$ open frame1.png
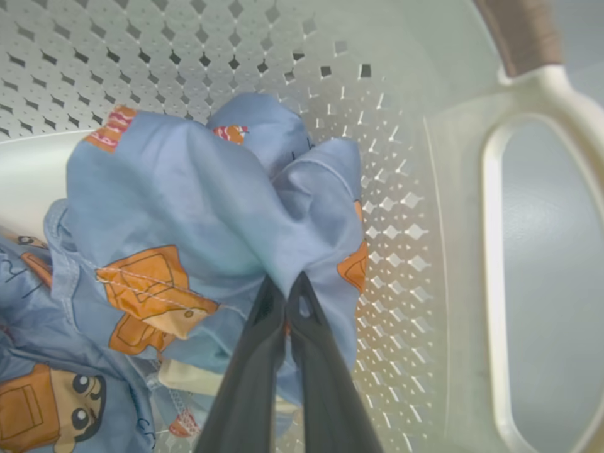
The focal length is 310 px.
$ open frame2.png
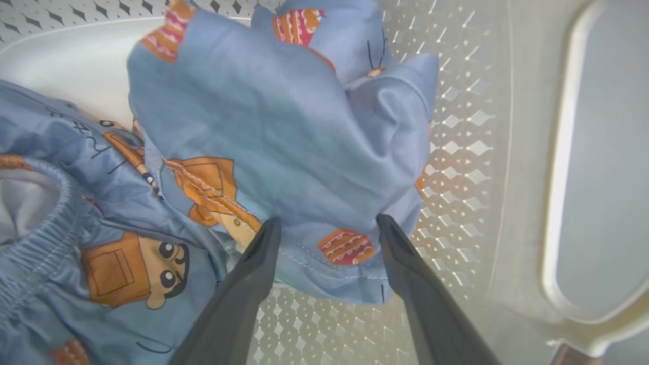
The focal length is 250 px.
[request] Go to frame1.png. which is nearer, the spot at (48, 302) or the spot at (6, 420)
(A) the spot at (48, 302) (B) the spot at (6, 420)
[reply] (B) the spot at (6, 420)
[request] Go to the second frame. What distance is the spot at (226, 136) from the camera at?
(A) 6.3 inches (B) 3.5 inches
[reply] (B) 3.5 inches
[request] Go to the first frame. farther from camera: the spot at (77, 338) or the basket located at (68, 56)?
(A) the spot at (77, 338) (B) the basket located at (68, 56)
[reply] (A) the spot at (77, 338)
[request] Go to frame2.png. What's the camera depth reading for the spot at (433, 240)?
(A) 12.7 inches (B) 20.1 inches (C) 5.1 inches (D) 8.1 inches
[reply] (C) 5.1 inches
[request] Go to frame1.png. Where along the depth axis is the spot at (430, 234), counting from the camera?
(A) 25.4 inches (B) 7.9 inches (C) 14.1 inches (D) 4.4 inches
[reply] (D) 4.4 inches
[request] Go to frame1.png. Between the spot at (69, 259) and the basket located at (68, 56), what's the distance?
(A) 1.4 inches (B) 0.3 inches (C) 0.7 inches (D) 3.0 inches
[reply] (D) 3.0 inches
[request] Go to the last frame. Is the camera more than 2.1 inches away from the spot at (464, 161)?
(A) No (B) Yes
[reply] (B) Yes
